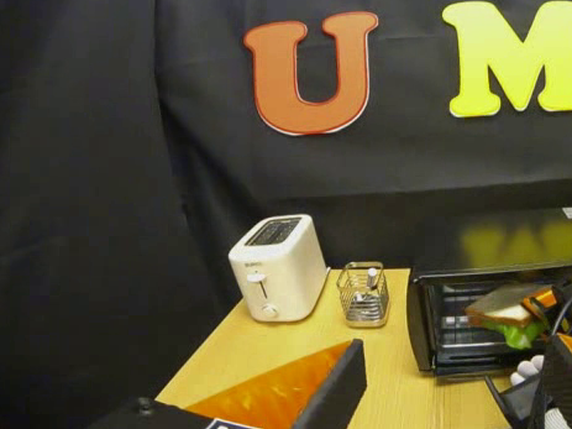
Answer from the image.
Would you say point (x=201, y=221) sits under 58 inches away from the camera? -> Yes
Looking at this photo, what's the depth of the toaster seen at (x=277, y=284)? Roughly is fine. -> 64 centimetres
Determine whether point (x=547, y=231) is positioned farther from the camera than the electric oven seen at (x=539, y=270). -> Yes
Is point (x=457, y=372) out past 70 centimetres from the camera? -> No
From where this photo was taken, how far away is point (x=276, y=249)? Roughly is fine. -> 64 centimetres
